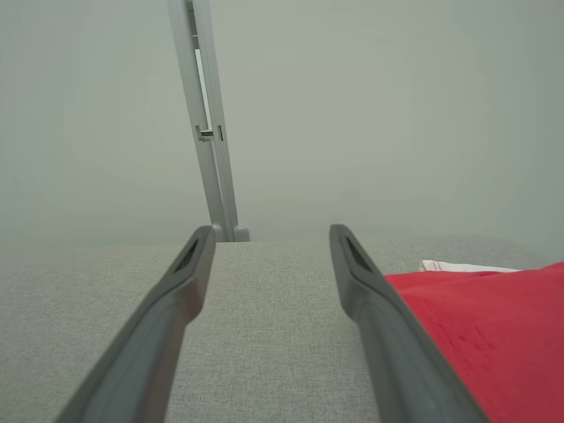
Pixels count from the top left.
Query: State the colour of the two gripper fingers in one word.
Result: Grey
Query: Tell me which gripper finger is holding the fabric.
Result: Neither; the gripper is empty.
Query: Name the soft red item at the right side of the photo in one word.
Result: Cloth
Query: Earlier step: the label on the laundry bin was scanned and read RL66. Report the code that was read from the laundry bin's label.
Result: The laundry bin's label read RL66.
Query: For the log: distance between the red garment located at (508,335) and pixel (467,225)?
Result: around 60.6 centimeters
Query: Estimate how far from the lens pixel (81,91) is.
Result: around 62.4 centimeters
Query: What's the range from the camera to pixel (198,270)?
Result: around 8.7 centimeters
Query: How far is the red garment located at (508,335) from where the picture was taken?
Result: around 23.0 centimeters
